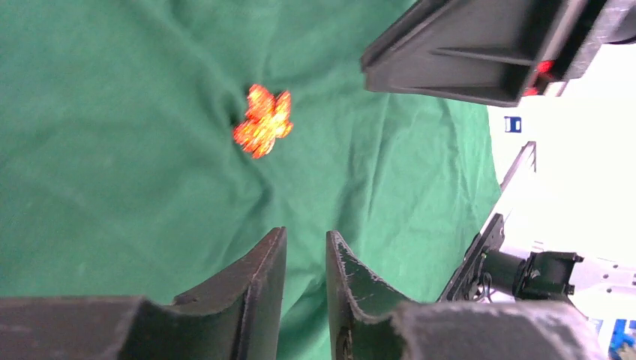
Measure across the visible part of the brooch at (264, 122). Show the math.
Actual span: about 4.4 cm
Edge pixels: (252, 158), (275, 95)
Span in pixels = sqrt((275 - 252)^2 + (158 - 95)^2) = 67 px
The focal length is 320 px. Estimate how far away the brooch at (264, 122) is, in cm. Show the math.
Distance = focal length * actual span / span in pixels = 320 * 4.4 / 67 = 21.0 cm
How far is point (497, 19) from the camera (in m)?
0.15
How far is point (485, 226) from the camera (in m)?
0.55
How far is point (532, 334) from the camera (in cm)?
3.2
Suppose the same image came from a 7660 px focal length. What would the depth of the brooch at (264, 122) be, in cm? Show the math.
Distance = focal length * actual span / span in pixels = 7660 * 4.4 / 67 = 503.0 cm
